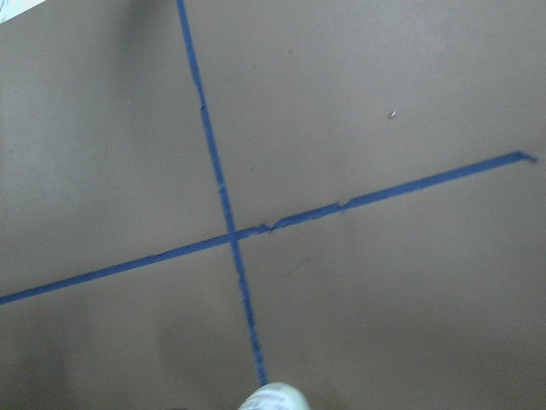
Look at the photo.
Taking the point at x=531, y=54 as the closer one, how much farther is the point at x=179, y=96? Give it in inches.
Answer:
approx. 4.0 inches
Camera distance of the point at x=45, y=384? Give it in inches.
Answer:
approx. 19.7 inches
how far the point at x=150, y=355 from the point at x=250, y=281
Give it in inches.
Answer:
approx. 6.0 inches
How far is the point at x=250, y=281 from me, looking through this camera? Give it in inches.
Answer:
approx. 17.4 inches
